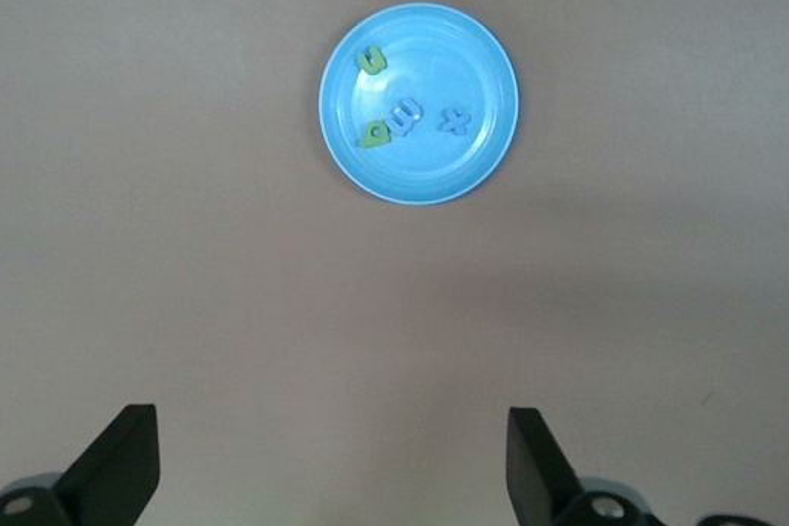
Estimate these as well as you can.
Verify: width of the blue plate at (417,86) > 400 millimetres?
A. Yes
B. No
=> B
